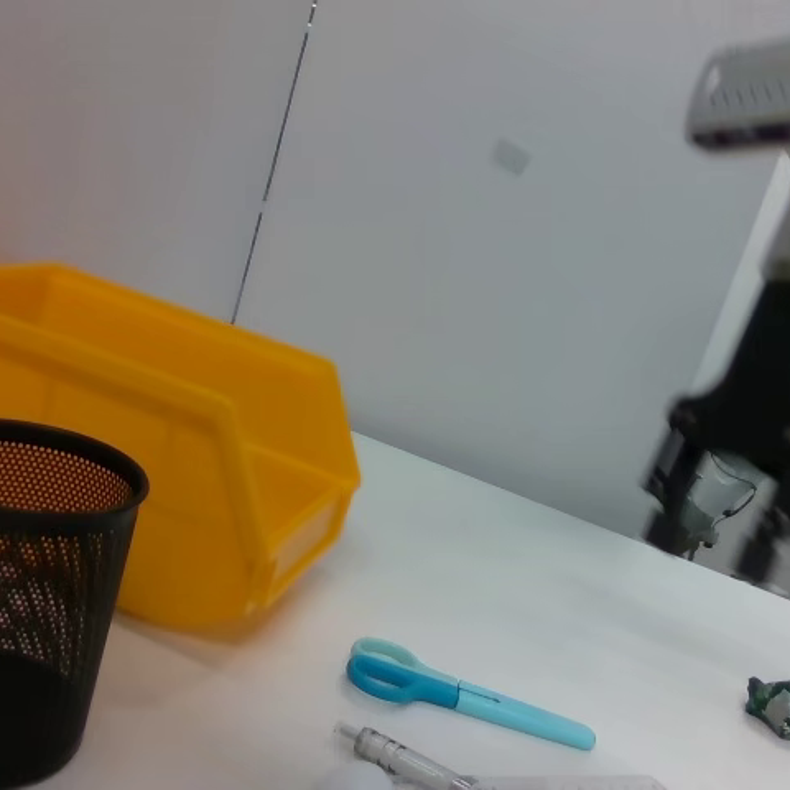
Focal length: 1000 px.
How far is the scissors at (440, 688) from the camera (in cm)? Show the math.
Real size ≈ 12.2 cm
Edges: (350, 659), (595, 740)
Size in pixels = sqrt((595 - 350)^2 + (740 - 659)^2) = 258 px
Distance = focal length * real size / size in pixels = 1000 * 12.2 / 258 = 47.3 cm
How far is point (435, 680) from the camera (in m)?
0.476
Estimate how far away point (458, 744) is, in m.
0.448
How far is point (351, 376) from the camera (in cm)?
89.5
